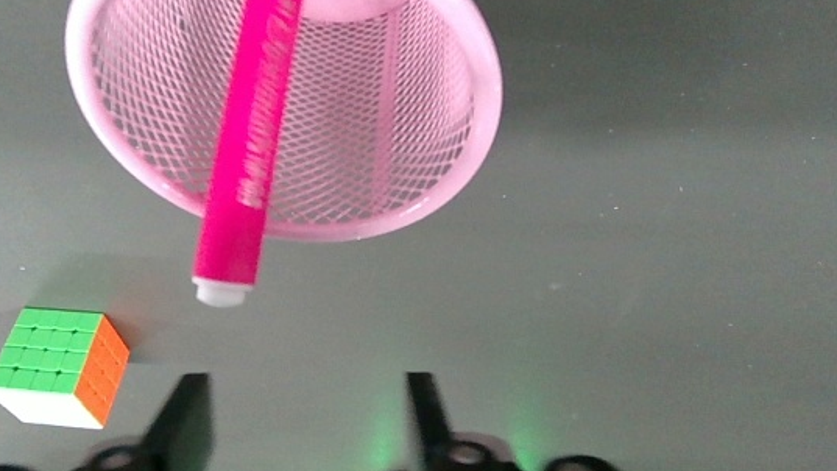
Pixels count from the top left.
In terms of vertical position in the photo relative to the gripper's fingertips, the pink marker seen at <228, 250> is further up.
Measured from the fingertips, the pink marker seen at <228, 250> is 2.8 inches away.
